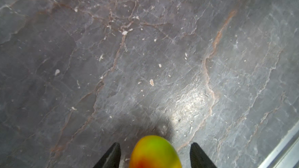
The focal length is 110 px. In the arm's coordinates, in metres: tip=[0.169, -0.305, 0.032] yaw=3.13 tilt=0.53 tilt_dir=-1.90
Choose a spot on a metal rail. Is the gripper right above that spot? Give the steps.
Metal rail: pixel (279, 162)
Going straight down, the gripper lands at: (148, 139)
Offset right in the picture ≈ 0.172 m
Offset up in the picture ≈ -0.042 m
Picture right, in the arm's axes = (cos(yaw), sin(yaw)) = (cos(3.13), sin(3.13)) = (-1.000, 0.012)
Picture up, in the arm's axes = (-sin(yaw), cos(yaw)) = (-0.012, -1.000)
Move = offset right · picture right + offset up · picture up = 0.172 · (-1.000, 0.012) + (-0.042) · (-0.012, -1.000) = (-0.171, 0.044) m
Target = tip + move = (0.169, -0.305) + (-0.171, 0.044) = (-0.002, -0.261) m
Distance to move = √((-0.171)² + 0.044²) = 0.177 m
Lined up (within 0.02 m)? 0.177 ≥ 0.02, so no
